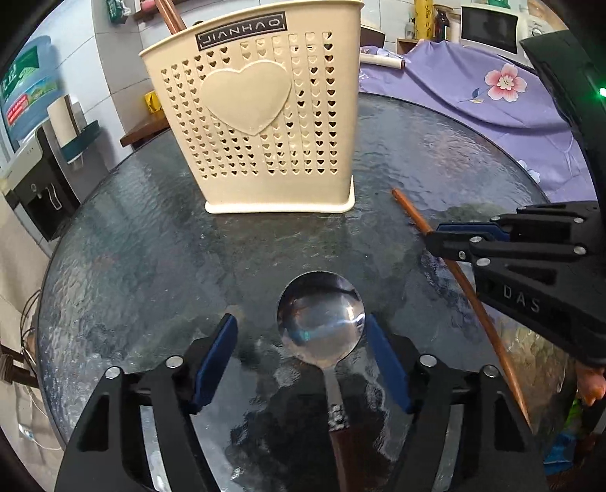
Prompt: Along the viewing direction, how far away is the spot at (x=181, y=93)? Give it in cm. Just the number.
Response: 10.8

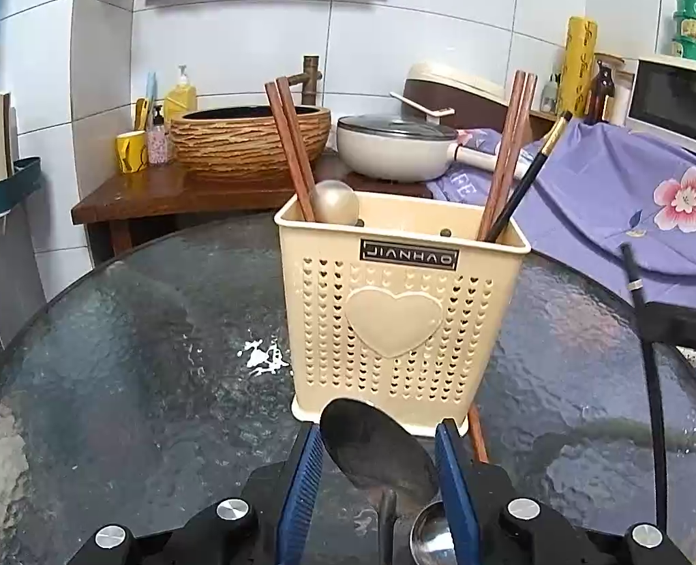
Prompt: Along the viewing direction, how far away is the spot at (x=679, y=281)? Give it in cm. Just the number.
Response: 62.8

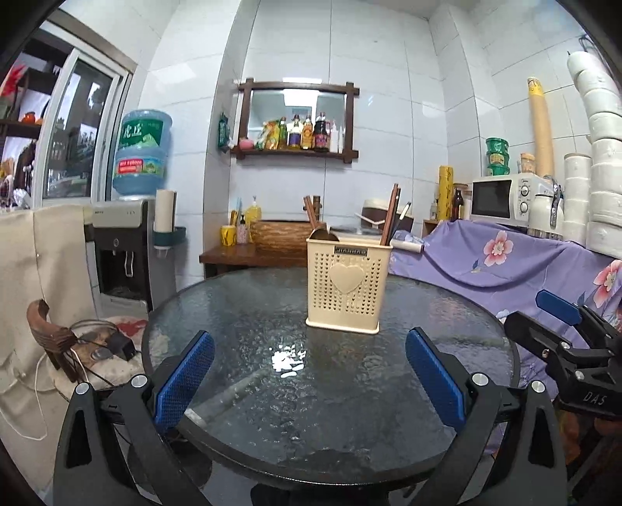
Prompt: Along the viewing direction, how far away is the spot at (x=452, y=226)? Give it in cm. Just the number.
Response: 115.5

